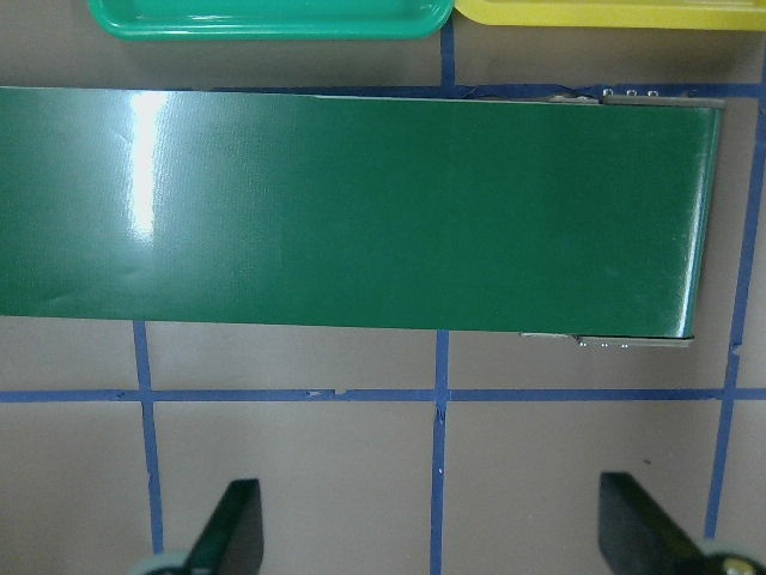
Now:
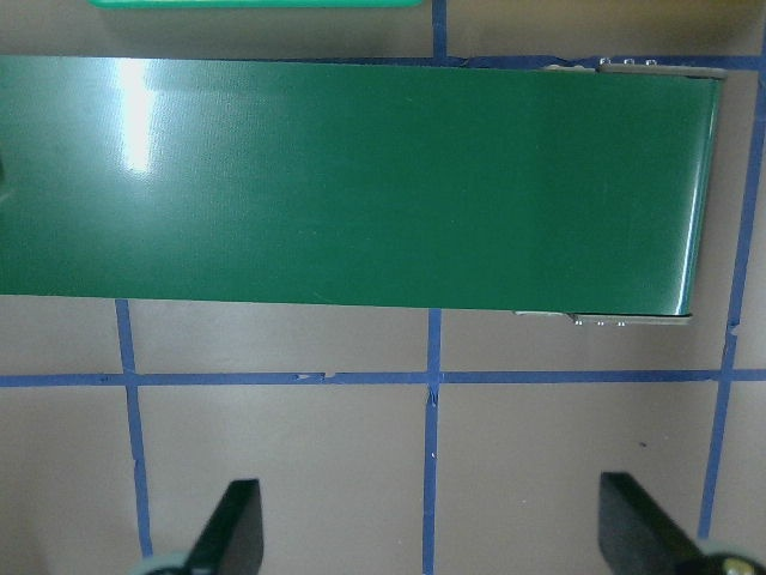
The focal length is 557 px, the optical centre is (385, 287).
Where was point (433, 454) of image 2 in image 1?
[441, 469]
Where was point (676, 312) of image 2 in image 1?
[679, 334]
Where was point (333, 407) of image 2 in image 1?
[343, 424]
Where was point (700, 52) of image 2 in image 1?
[702, 80]
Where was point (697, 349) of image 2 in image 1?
[700, 369]
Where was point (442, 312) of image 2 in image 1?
[449, 333]
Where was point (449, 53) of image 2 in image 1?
[457, 81]
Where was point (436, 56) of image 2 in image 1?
[444, 85]
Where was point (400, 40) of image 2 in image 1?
[409, 69]
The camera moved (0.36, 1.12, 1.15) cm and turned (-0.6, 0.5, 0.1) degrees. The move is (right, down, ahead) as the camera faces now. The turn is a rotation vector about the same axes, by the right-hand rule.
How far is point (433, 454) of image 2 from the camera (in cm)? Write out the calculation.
Same point in image 1: (441, 469)
Lens distortion: small
Without the rotation = (441, 469) rotated by (0.6, -0.5, -0.1) degrees = (436, 462)
Shift in y = 462 - 454 = 8 px, too small to triangulate
Depth by eye ~ 46.7 cm
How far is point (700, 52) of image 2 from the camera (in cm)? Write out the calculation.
Same point in image 1: (702, 80)
Lens distortion: small
Without the rotation = (702, 80) rotated by (0.6, -0.5, -0.1) degrees = (696, 74)
Shift in y = 74 - 52 = 22 px
Pixels from centre = 74 - 287 = -213 px
Depth = (focal length * move down - pixels from centre * move ahead) / shift = (557 * 1.12 - (-213) * 1.15) / 22 = (623.84 - (-244.95)) / 22 = 868.79 / 22 = 39.5 cm
